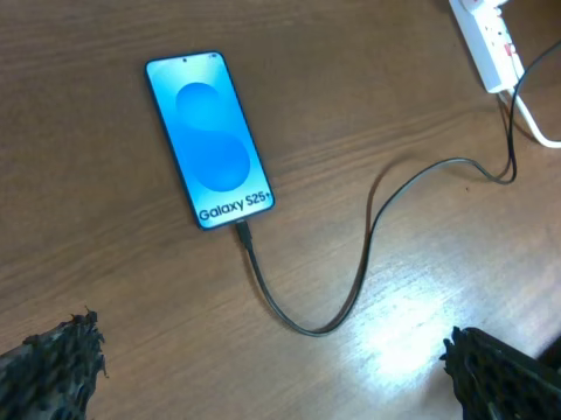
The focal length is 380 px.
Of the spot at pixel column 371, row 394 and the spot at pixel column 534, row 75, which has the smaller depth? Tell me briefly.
The spot at pixel column 371, row 394 is the nearer one.
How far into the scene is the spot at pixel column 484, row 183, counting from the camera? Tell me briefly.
The camera is 48.1 cm from the spot at pixel column 484, row 183.
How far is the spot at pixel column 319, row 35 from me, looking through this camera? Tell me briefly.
About 42.2 cm from the camera.
